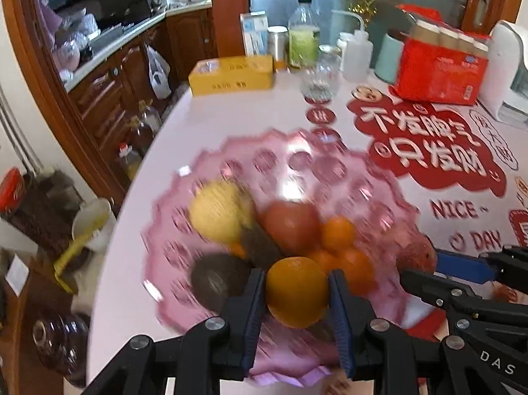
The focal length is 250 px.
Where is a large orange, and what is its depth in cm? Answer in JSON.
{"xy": [296, 296], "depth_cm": 10.5}
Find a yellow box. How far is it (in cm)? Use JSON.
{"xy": [233, 76], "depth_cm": 46.8}
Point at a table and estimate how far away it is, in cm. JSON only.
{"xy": [220, 107], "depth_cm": 46.2}
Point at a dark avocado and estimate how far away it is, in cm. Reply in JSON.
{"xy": [216, 282], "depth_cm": 19.2}
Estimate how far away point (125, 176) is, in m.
1.207
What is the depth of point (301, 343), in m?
0.199
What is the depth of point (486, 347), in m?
0.072
